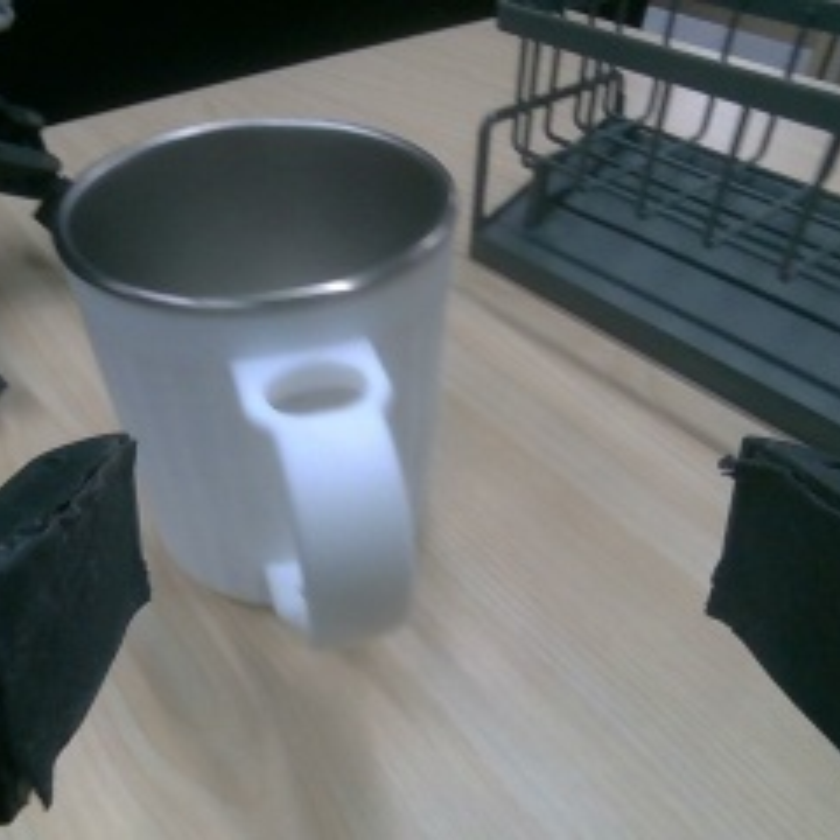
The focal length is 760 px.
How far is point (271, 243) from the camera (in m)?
0.211
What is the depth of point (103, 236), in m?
0.175
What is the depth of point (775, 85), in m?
0.208
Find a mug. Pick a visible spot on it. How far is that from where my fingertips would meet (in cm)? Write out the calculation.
Where the fingertips would meet: at (418, 478), depth ≈ 11.2 cm
Mug: at (257, 351), depth ≈ 13.8 cm
Ahead = object depth - fingertip depth = 13.8 - 11.2 = 2.6 cm
Right of the fingertips ≈ -2.7 cm
Down from the fingertips ≈ -2.1 cm
Total distance = √(ahead² + right² + down²) = √(2.6² + (-2.7)² + (-2.1)²) = 4.3 cm
